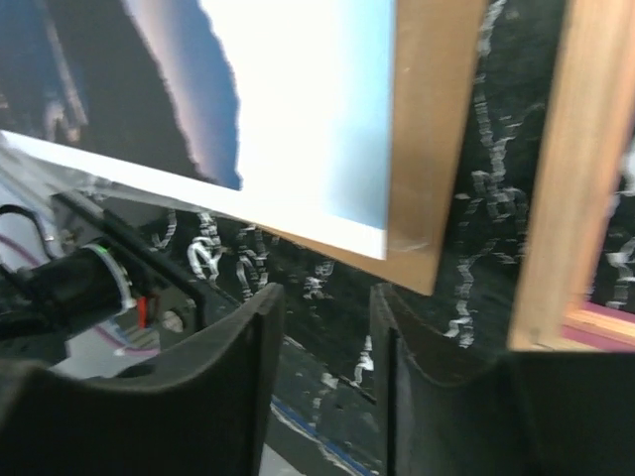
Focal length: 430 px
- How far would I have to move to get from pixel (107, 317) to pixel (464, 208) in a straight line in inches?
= 11.9
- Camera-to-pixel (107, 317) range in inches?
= 13.9
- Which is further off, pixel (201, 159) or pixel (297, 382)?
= pixel (297, 382)
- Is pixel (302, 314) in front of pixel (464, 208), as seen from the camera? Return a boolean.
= false
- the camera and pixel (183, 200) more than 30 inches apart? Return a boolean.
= false
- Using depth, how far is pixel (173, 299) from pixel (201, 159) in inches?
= 5.3
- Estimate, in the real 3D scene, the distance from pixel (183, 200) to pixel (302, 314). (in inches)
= 4.2
